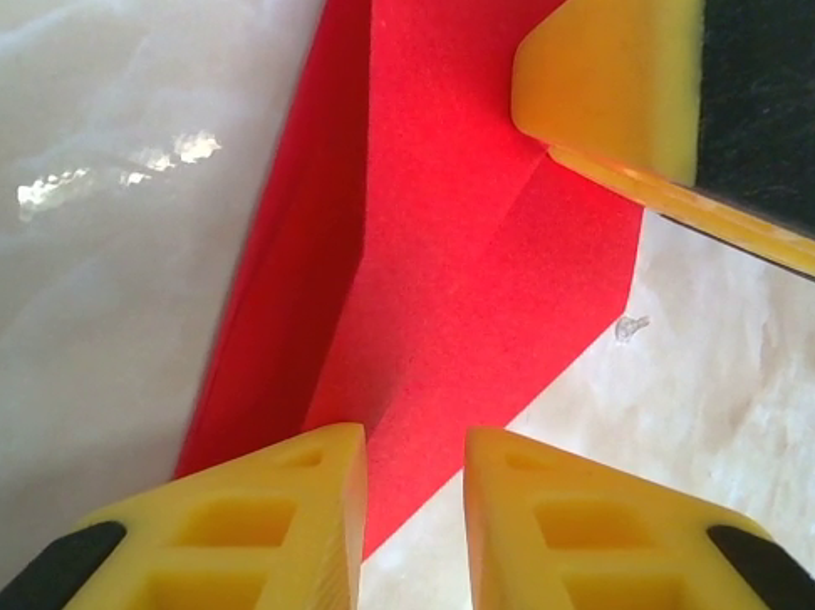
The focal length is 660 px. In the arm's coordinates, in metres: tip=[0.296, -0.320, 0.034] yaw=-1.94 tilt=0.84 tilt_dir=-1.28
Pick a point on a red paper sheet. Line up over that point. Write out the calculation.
Red paper sheet: at (492, 273)
Spot straight below the gripper: (361, 435)
Offset right in the picture ~ 0.029 m
Offset up in the picture ~ 0.025 m
Picture right, in the arm's axes = (cos(yaw), sin(yaw)) = (cos(-1.94), sin(-1.94)) = (-0.361, -0.933)
Picture up, in the arm's axes = (-sin(yaw), cos(yaw)) = (0.933, -0.361)
Move = offset right * picture right + offset up * picture up = 0.029 * (-0.361, -0.933) + 0.025 * (0.933, -0.361) = (0.013, -0.036) m
Goal = tip + move = (0.296, -0.320) + (0.013, -0.036) = (0.309, -0.356) m
Distance to move = sqrt(0.013**2 + (-0.036)**2) = 0.038 m
Lined up to begin with (within 0.02 m)? 0.038 >= 0.02, so no
